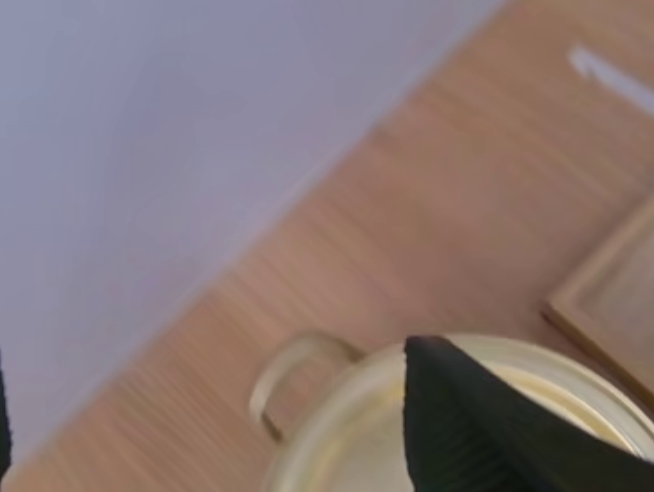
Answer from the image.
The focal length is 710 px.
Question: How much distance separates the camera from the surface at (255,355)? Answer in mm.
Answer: 395 mm

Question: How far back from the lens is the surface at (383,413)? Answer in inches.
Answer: 11.8 in

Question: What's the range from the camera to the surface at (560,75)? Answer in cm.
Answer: 41.1 cm

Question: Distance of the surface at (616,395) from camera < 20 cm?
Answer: no

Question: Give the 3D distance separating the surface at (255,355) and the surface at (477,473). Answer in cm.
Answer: 31.4 cm

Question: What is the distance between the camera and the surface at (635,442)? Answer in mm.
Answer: 273 mm

